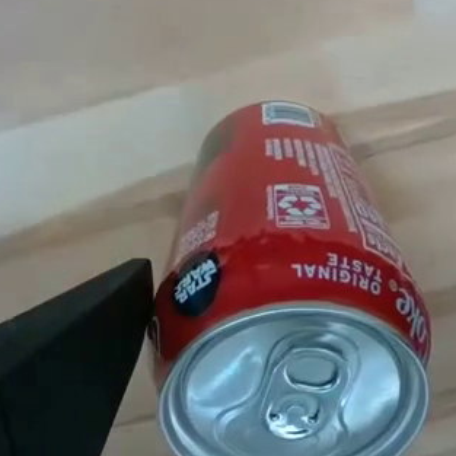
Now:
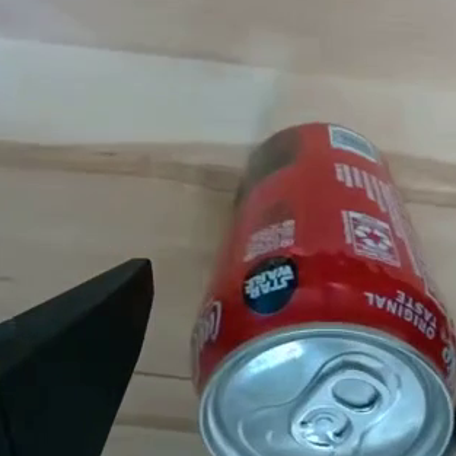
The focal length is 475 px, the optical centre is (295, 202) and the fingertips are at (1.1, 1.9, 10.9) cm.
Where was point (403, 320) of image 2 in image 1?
[340, 283]
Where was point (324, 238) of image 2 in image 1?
[245, 220]
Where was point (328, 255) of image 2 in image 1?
[249, 237]
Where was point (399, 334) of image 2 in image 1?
[339, 299]
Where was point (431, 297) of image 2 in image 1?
[372, 250]
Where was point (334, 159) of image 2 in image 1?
[264, 136]
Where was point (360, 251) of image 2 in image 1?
[283, 223]
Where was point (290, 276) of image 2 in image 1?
[213, 269]
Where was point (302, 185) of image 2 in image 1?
[228, 173]
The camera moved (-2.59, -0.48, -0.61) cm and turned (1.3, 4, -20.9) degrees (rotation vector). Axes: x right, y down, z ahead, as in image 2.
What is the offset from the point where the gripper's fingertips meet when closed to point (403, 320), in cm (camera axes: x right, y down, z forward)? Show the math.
Same point in image 1: (340, 283)
Lens distortion: small
With the camera's turn undone = (340, 283) rotated by (-1.3, -4, 20.9) degrees = (274, 299)
Disparity in x = 274 - 403 = -129 px
Pixels from centre = 274 - 295 = -21 px
Depth = (focal length · move right - pixels from centre · move ahead) / disparity = (475 · (-2.59) - (-21) · (-0.61)) / (-129) = (-1230.25 - 12.81) / (-129) = -1243.06 / (-129) = 9.6 cm
Right of the camera = (x - centre x) · depth / focal length = (403 - 295) · 9.6 / 475 = 2.2 cm
Down from the camera = (y - centre y) · depth / focal length = (320 - 202) · 9.6 / 475 = 2.4 cm
From the fingertips = (right, down, depth) - fingertips = (2.2, 2.4, 9.6) - (1.1, 1.9, 10.9) = (1.1, 0.5, -1.3) cm
If I closed now, would that point be between the fingertips? yes
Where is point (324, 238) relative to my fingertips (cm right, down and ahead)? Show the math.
Same point in image 1: (245, 220)
Lens distortion: small
With the camera's turn undone = (245, 220) rotated by (-1.3, -4, 20.9) degrees = (207, 206)
Disparity in x = 207 - 324 = -117 px
Pixels from centre = 207 - 295 = -88 px
Depth = (focal length · move right - pixels from centre · move ahead) / disparity = (475 · (-2.59) - (-88) · (-0.61)) / (-117) = (-1230.25 - 53.68) / (-117) = -1283.93 / (-117) = 11.0 cm
Right of the camera = (x - centre x) · depth / focal length = (324 - 295) · 11.0 / 475 = 0.7 cm
Down from the camera = (y - centre y) · depth / focal length = (238 - 202) · 11.0 / 475 = 0.8 cm
From the fingertips = (right, down, depth) - fingertips = (0.7, 0.8, 11.0) - (1.1, 1.9, 10.9) = (-0.4, -1.1, 0.1) cm
If I closed now, would that point be between the fingertips? yes
